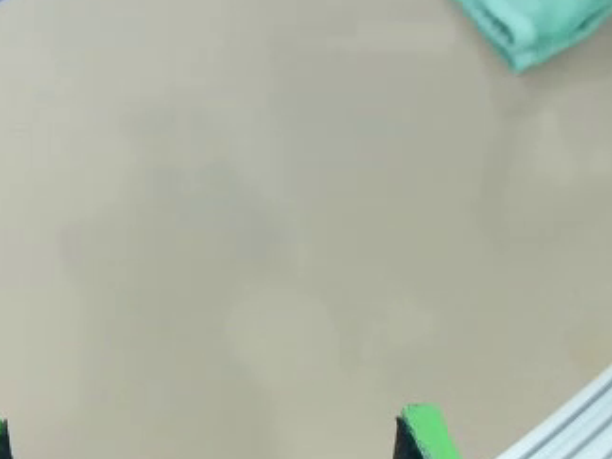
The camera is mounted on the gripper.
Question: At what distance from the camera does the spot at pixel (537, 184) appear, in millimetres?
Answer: 565 millimetres

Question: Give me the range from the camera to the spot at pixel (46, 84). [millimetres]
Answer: 586 millimetres

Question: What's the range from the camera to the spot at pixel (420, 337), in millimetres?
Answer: 532 millimetres

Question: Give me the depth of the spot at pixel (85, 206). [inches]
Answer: 21.9 inches

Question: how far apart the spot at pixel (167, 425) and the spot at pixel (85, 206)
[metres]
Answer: 0.195 metres

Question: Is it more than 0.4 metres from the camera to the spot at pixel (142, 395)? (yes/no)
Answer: yes

